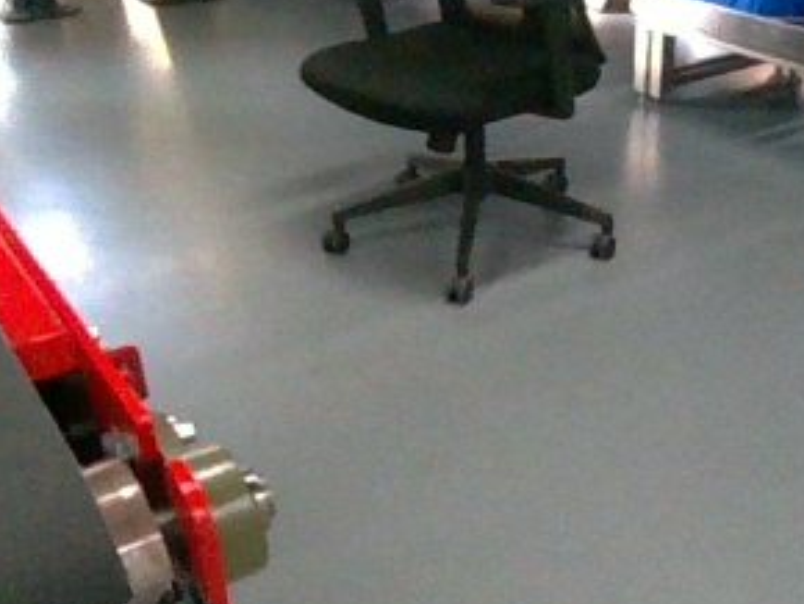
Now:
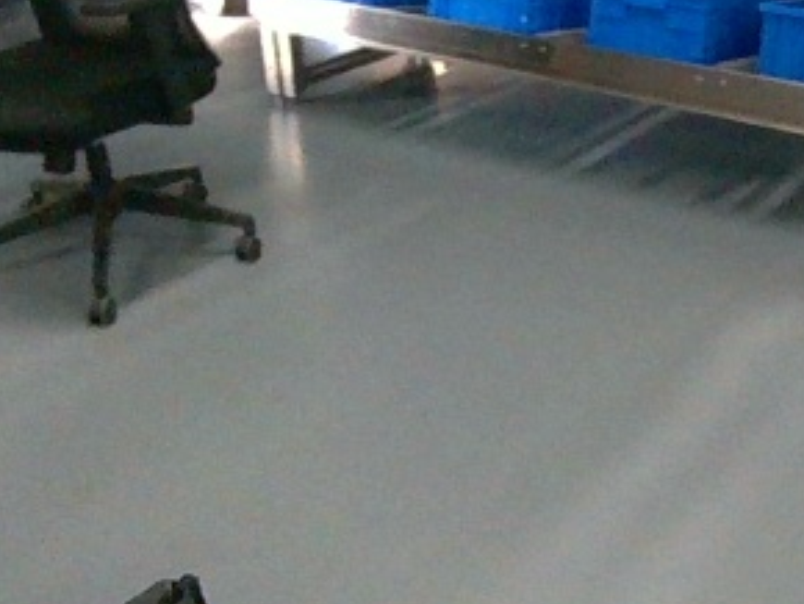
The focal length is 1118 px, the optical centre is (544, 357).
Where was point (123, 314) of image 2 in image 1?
[479, 295]
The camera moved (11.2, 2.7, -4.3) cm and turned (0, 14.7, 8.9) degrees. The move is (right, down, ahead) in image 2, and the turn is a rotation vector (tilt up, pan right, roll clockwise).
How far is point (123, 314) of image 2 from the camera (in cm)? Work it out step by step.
Same point in image 1: (479, 295)
Lens distortion: small
Without the rotation = (479, 295) rotated by (0, -14.7, -8.9) degrees = (172, 326)
Parallax in x = 172 - 123 = 49 px
Pixels from centre = 172 - 544 = -372 px
Depth = (focal length · move right - pixels from centre · move ahead) / parallax = (1118 · 11.2 - (-372) · (-4.3)) / 49 = (12521.6 - 1599.6) / 49 = 10922 / 49 = 222.9 cm
